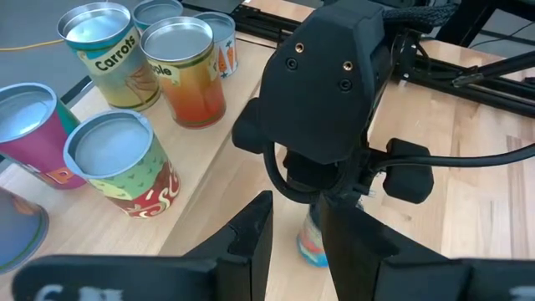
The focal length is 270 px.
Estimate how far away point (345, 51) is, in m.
0.12
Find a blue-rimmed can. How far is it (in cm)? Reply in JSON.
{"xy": [149, 12], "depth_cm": 35.9}
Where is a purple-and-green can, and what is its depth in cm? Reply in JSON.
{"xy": [38, 121], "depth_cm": 21.9}
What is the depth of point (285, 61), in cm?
13.2
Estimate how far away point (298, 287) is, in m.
0.36
